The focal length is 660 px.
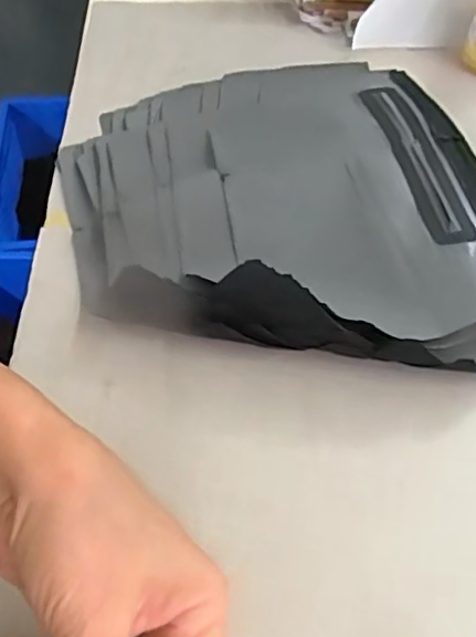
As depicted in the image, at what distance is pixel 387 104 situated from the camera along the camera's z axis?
0.488m

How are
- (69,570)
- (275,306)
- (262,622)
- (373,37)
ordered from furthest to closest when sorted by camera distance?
(373,37) → (275,306) → (262,622) → (69,570)

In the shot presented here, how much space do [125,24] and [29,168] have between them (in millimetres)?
968

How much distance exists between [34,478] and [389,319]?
0.228 metres

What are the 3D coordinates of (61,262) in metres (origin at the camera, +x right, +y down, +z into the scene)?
(-0.119, -0.038, 0.446)

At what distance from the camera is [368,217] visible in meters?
0.423

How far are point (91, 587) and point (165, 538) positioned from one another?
1.29 inches

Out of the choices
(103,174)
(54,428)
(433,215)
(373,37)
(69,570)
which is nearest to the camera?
(69,570)

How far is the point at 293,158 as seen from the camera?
45.2cm

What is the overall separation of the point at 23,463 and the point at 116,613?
0.196 feet

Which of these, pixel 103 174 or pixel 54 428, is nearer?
pixel 54 428

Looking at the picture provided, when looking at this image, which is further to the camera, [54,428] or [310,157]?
[310,157]

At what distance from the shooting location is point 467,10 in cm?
59.7

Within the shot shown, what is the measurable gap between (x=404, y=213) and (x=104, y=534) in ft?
0.904

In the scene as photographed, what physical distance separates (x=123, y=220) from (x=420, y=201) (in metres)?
0.195

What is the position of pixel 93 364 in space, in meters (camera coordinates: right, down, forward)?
(-0.086, 0.026, 0.397)

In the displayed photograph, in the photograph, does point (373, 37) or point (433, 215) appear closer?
point (433, 215)

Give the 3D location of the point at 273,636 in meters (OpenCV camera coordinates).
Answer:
(0.016, 0.140, 0.305)

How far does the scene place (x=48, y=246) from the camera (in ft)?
1.497

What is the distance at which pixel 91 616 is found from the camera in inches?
8.71

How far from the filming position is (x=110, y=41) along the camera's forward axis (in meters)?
0.654

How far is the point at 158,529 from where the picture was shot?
0.810 feet

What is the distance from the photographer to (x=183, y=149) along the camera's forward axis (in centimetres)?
50.0
